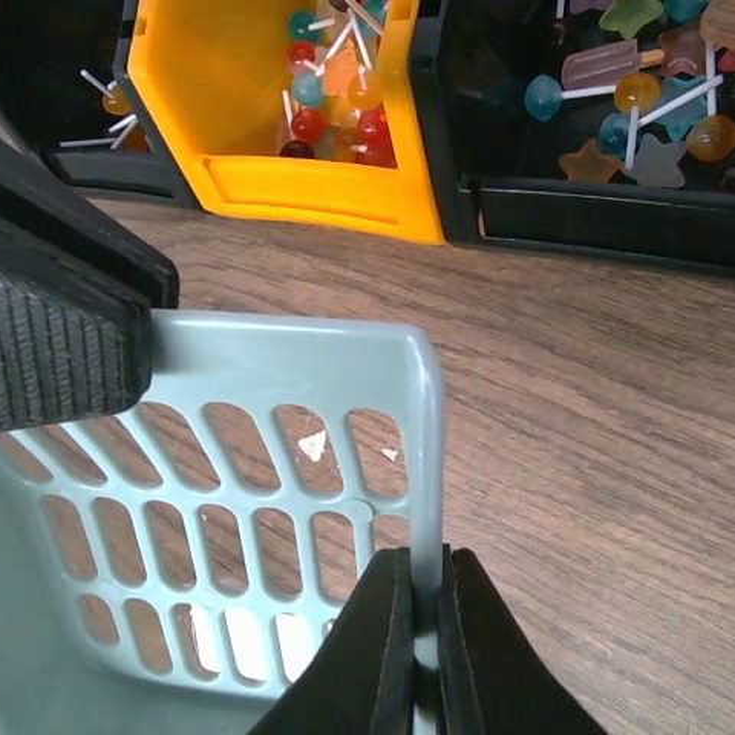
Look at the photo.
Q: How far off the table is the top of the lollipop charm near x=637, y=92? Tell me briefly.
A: Its top is 1.7cm up.
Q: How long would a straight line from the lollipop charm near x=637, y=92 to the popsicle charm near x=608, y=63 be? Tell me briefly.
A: Somewhere around 1.9cm.
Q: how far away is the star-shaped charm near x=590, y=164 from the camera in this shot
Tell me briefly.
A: Close to 21.2cm.
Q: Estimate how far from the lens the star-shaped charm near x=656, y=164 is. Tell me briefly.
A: I'd estimate 20.2cm.
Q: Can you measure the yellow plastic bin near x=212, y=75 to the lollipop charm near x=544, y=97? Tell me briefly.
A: ~13.4cm
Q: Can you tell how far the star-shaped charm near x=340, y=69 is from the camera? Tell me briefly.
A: The camera is 25.6cm from the star-shaped charm near x=340, y=69.
